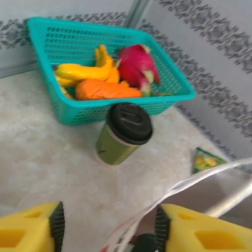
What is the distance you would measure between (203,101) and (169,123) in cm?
15.9

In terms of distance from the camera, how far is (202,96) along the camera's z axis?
2.444ft

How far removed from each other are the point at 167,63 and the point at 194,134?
202mm

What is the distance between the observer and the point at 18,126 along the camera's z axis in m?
0.456

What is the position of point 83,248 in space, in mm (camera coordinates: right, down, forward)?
(-65, 187, 373)

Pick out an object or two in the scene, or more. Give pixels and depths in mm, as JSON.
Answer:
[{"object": "small green packet", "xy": [205, 159], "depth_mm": 592}]

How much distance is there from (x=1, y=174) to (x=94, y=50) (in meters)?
0.398

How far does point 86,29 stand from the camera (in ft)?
1.945

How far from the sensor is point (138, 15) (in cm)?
75.8

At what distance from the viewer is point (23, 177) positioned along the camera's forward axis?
400mm

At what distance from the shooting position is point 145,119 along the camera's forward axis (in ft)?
1.423

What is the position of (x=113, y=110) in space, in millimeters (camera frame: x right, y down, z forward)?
(-21, -27, 423)

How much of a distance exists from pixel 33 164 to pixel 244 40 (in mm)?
569

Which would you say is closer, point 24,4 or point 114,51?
point 24,4

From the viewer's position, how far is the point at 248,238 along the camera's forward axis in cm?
6.9

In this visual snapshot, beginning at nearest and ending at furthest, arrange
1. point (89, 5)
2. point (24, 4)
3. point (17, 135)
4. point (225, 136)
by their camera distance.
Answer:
point (17, 135)
point (24, 4)
point (89, 5)
point (225, 136)

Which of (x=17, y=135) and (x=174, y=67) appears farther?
(x=174, y=67)

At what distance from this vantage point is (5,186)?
377 millimetres
